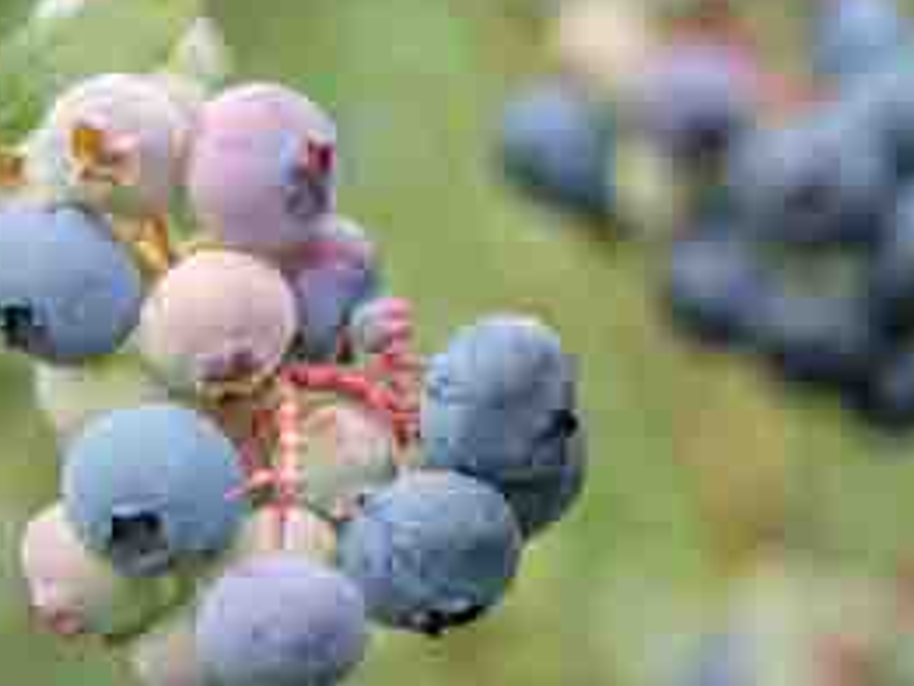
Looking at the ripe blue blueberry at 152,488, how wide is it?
14 millimeters.
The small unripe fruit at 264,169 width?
13 millimeters.
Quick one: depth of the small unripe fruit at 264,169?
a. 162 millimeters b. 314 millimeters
b.
